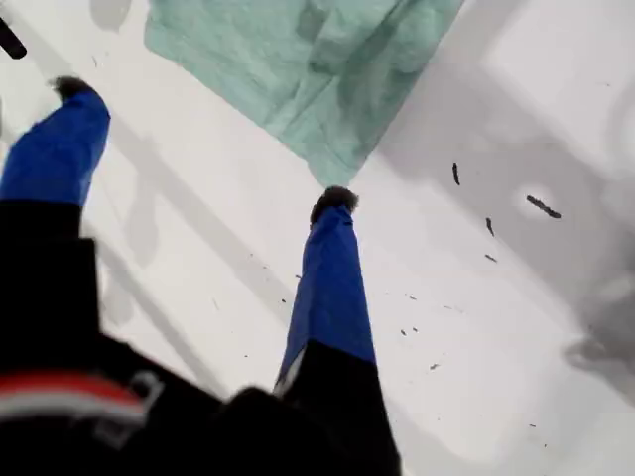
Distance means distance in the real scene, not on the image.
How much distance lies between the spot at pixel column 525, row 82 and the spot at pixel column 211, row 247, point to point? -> The distance of the spot at pixel column 525, row 82 from the spot at pixel column 211, row 247 is about 9.5 inches.
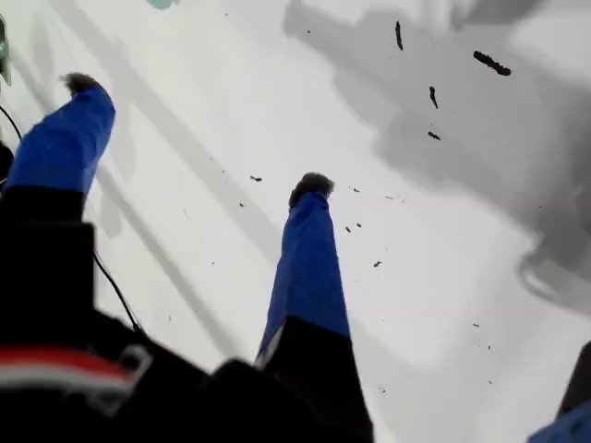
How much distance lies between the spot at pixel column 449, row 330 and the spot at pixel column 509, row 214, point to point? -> The distance of the spot at pixel column 449, row 330 from the spot at pixel column 509, row 214 is about 2.6 inches.
